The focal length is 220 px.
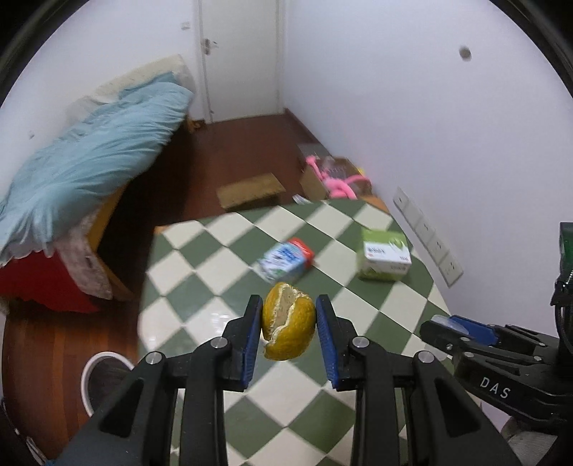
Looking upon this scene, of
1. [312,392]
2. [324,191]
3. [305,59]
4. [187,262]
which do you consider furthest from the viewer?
[305,59]

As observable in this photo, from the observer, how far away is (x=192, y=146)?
1.75 m

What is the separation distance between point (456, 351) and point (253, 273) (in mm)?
355

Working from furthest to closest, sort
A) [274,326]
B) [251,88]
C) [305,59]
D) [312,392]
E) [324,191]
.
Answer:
[251,88]
[305,59]
[324,191]
[312,392]
[274,326]

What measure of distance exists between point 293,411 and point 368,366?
0.910 ft

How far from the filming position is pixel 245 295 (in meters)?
0.38

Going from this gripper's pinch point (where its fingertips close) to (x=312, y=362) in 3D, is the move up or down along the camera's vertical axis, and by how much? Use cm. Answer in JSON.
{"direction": "down", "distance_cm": 15.0}

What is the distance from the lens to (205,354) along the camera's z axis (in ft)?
0.23

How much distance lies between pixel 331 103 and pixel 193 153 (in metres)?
1.18

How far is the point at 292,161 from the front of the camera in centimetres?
153.6

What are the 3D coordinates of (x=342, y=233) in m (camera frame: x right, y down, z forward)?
(0.119, -0.023, 0.478)

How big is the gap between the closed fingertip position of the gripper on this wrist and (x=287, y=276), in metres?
0.25

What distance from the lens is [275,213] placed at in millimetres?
516

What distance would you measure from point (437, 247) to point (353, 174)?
2.029 ft

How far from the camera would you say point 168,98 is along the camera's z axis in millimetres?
1265

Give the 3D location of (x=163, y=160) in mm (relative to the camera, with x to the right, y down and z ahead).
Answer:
(-1082, -721, 1588)

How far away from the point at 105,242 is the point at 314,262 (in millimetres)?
1291

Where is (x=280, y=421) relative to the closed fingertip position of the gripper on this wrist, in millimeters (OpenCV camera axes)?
(-12, 223, 112)

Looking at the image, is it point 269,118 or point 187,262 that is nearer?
point 187,262

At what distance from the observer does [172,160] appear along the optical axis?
1.57 meters

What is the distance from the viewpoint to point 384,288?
388mm

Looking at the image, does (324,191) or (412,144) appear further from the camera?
(324,191)

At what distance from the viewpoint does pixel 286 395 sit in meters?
0.27

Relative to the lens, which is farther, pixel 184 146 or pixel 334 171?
pixel 184 146

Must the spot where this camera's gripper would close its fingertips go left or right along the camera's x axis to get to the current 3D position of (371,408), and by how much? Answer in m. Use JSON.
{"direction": "right", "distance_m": 0.024}

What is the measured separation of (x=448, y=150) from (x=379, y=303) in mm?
533

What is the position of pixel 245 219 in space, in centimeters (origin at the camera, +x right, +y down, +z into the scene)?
(-9.9, -5.5, 50.0)
